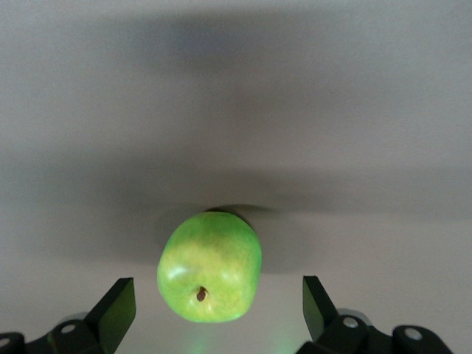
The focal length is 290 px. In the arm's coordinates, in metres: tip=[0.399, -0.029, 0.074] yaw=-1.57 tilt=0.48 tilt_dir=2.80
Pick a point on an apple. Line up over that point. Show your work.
Apple: pixel (211, 266)
Going straight down, the gripper lands at: (240, 199)
Error right in the image: about -0.011 m
Error up in the image: about -0.016 m
Image right, in the arm's axes = (cos(yaw), sin(yaw)) = (cos(-1.57), sin(-1.57)) = (0.001, -1.000)
Image up, in the arm's axes = (-sin(yaw), cos(yaw)) = (1.000, 0.001)
Move = error right * image right + error up * image up = -0.011 * (0.001, -1.000) + (-0.016) * (1.000, 0.001) = (-0.016, 0.011) m
New position = tip + move = (0.399, -0.029) + (-0.016, 0.011) = (0.383, -0.018) m
Distance to move = sqrt((-0.016)^2 + 0.011^2) = 0.019 m
Already lined up (within 0.02 m)? 0.019 < 0.02, so yes
